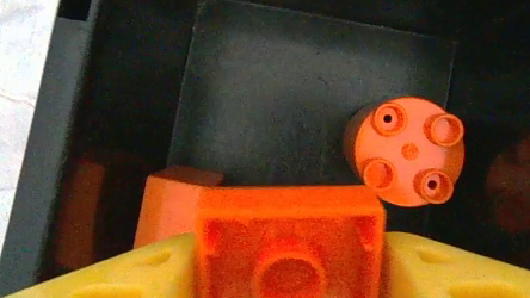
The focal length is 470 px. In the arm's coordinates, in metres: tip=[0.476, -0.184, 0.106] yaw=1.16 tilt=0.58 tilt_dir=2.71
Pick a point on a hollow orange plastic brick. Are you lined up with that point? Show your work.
Hollow orange plastic brick: at (289, 255)
Spot straight below the gripper: (293, 258)
Offset right in the image ≈ -0.001 m
Offset up in the image ≈ 0.005 m
Image right, in the arm's axes = (cos(yaw), sin(yaw)) = (cos(1.16), sin(1.16)) = (0.399, 0.917)
Image up, in the arm's axes = (-sin(yaw), cos(yaw)) = (-0.917, 0.399)
Move = offset right × image right + offset up × image up = -0.001 × (0.399, 0.917) + 0.005 × (-0.917, 0.399) = (-0.005, 0.001) m
Goal = tip + move = (0.476, -0.184) + (-0.005, 0.001) = (0.471, -0.183) m
Length of the move = √((-0.005)² + 0.001²) = 0.005 m
Lined up (within 0.02 m)? 0.005 < 0.02, so yes
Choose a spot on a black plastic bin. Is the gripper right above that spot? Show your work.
Black plastic bin: at (236, 13)
Spot straight below the gripper: (293, 258)
Offset right in the image ≈ -0.019 m
Offset up in the image ≈ 0.071 m
Image right, in the arm's axes = (cos(yaw), sin(yaw)) = (cos(1.16), sin(1.16)) = (0.399, 0.917)
Image up, in the arm's axes = (-sin(yaw), cos(yaw)) = (-0.917, 0.399)
Move = offset right × image right + offset up × image up = -0.019 × (0.399, 0.917) + 0.071 × (-0.917, 0.399) = (-0.073, 0.011) m
Goal = tip + move = (0.476, -0.184) + (-0.073, 0.011) = (0.403, -0.173) m
Length of the move = √((-0.073)² + 0.011²) = 0.074 m
Lined up (within 0.02 m)? 0.074 ≥ 0.02, so no
